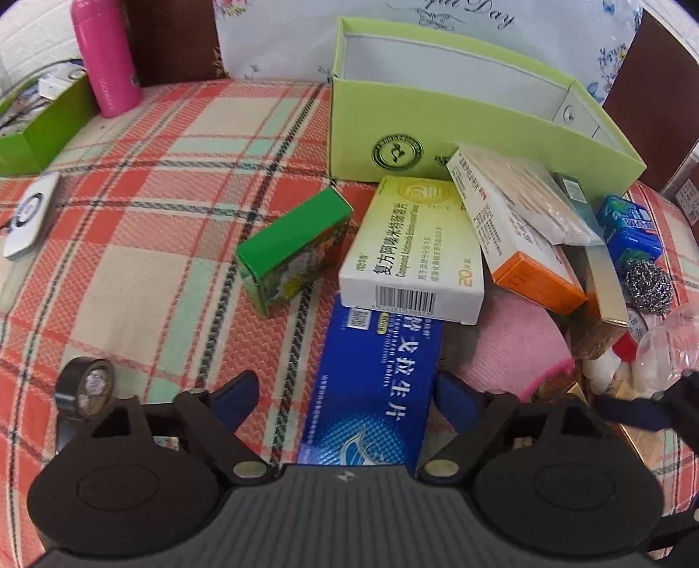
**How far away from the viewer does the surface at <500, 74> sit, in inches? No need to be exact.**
11

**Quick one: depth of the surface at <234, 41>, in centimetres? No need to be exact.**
28

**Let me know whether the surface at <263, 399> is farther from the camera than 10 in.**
No

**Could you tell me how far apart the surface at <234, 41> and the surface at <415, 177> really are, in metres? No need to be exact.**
0.29

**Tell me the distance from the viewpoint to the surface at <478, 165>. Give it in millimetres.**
183

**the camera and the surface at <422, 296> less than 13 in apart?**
Yes

